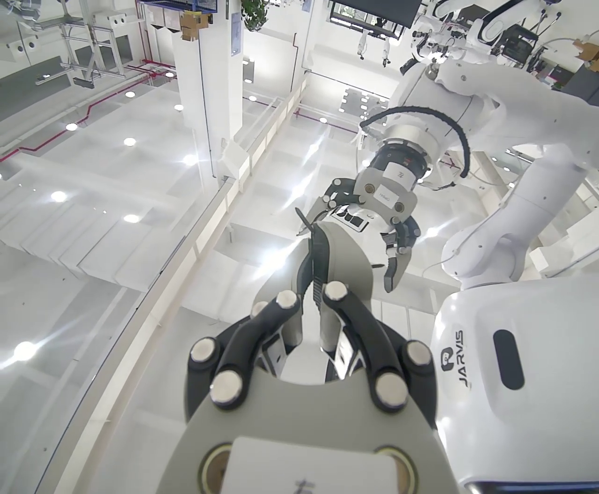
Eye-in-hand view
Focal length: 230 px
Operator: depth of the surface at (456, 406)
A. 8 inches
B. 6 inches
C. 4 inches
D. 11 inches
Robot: D
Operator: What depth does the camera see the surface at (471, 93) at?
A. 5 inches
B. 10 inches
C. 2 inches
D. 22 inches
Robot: B
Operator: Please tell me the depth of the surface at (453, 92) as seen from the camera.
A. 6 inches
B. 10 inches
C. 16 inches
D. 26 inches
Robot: B
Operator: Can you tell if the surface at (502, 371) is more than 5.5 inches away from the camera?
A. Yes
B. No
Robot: A
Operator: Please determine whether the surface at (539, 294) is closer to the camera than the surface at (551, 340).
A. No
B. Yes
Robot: A
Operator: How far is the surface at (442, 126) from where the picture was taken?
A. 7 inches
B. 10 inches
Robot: B
